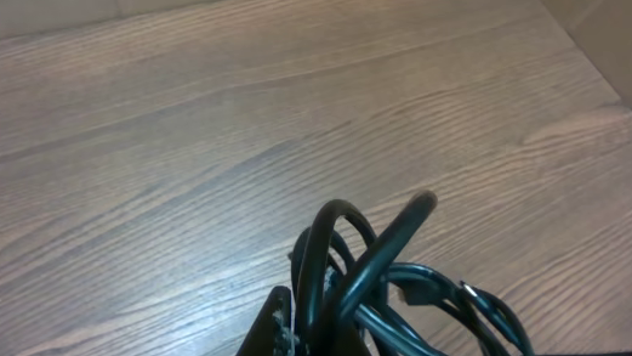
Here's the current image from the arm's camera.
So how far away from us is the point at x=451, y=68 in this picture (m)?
0.631 meters.
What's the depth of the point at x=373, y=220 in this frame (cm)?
Depth: 49.5 centimeters.
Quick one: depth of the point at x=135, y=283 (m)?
0.409 meters, roughly.
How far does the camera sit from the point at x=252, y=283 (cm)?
Somewhere near 43.5 centimeters.
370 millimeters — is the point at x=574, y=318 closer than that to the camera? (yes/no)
no
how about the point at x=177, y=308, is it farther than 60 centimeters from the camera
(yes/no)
no
